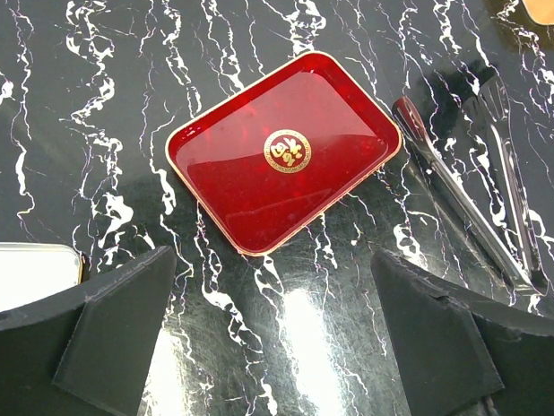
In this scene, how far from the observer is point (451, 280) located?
389mm

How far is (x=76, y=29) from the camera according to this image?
42.5 centimetres

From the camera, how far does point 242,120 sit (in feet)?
1.350

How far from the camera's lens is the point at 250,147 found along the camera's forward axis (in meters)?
0.403

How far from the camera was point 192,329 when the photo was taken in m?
0.340

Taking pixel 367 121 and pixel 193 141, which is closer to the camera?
pixel 193 141

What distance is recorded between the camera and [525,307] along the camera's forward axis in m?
0.390

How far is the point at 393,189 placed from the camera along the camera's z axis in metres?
0.413

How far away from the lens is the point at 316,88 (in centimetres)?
43.9

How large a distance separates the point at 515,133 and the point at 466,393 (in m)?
0.490

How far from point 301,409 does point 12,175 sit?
37.8 centimetres

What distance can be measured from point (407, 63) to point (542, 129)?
204mm

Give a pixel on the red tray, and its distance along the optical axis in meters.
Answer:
(241, 187), 0.387 meters

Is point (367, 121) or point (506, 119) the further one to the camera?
point (506, 119)

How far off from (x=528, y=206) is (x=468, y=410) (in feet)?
1.456

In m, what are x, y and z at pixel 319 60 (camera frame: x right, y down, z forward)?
(0.053, -0.185, 0.439)

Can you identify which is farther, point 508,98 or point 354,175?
point 508,98

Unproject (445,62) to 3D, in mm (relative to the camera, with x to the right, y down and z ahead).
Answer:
(234, -202, 481)
